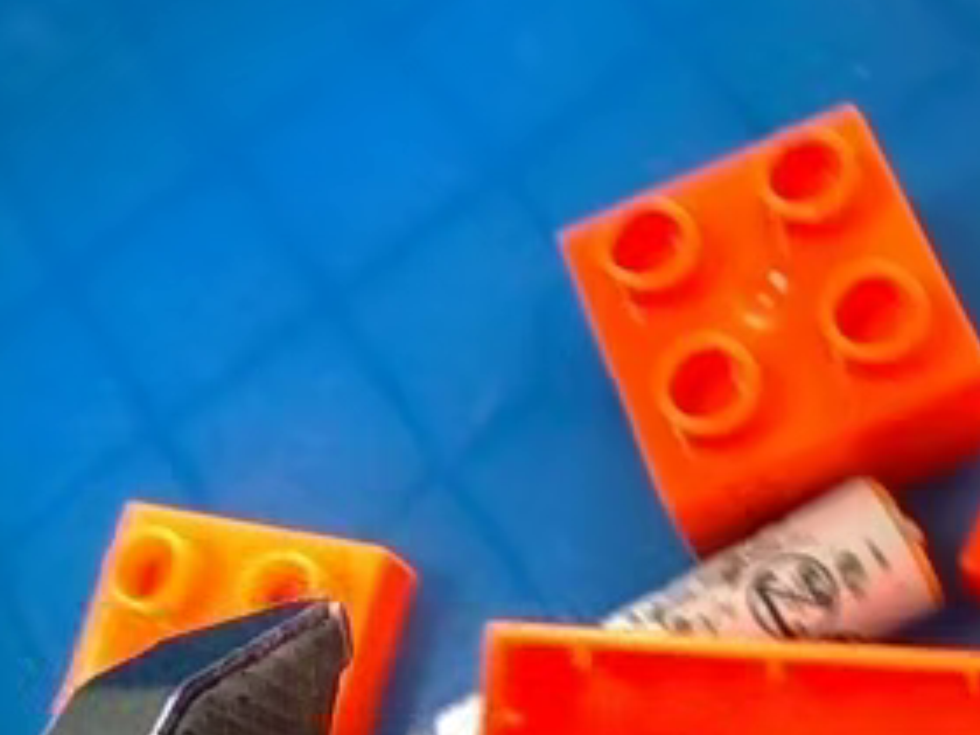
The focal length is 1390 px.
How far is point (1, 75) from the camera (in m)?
0.189
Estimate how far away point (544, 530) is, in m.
0.149
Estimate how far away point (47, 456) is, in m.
0.166
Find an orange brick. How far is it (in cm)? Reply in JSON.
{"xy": [792, 351], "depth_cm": 13.4}
